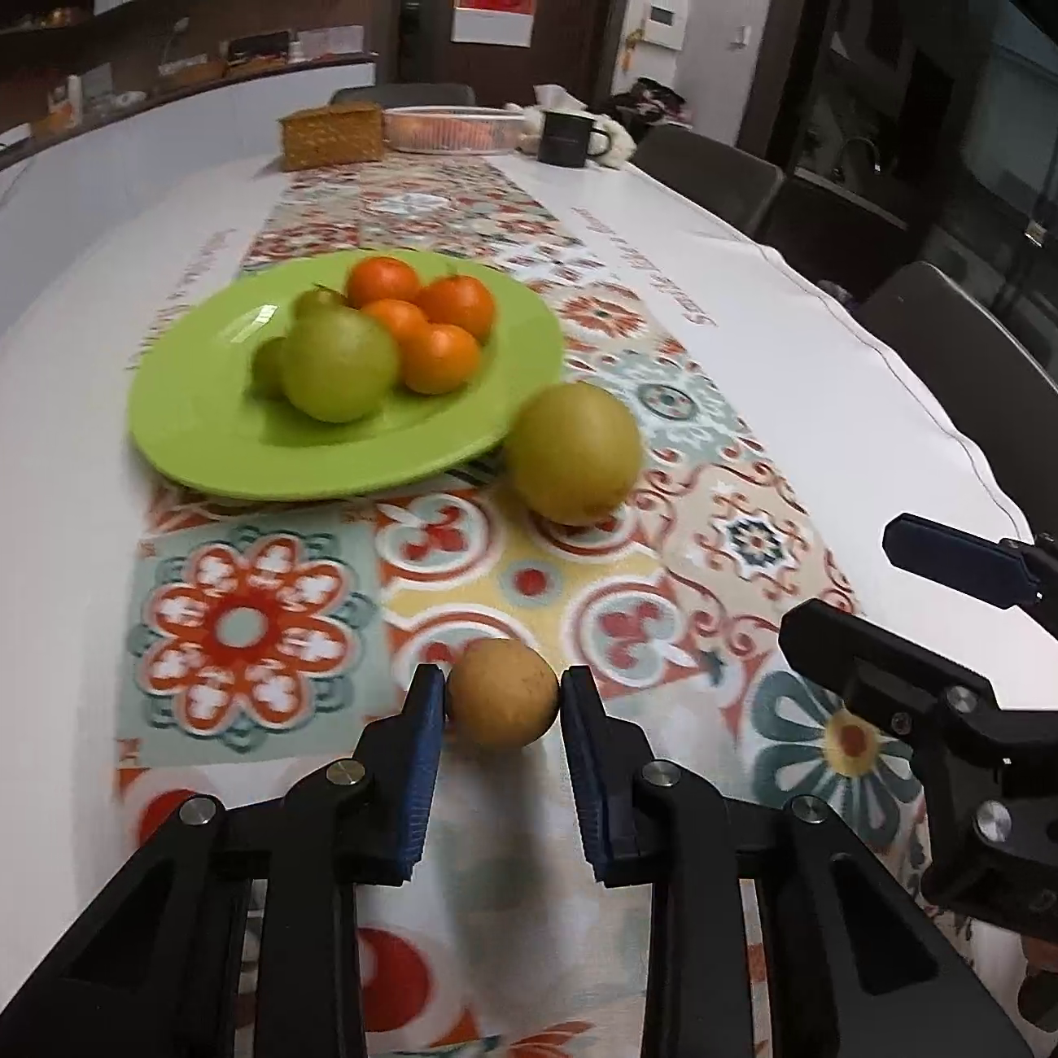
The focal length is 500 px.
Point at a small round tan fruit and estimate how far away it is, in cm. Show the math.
Position in the image: (500, 684)
Edge pixels: (502, 639), (502, 749)
Span in the image = 749 - 639 = 110 px
True span ≈ 2.7 cm
Depth = focal length · true span / span in the image = 500 · 2.7 / 110 = 12.3 cm
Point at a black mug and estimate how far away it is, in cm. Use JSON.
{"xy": [564, 141], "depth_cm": 59.0}
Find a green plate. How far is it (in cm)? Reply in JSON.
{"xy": [198, 424], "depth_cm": 18.5}
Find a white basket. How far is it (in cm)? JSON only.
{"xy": [419, 130], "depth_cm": 59.3}
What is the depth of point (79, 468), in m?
0.183
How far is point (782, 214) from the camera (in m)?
1.380
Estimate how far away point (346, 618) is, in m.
0.156
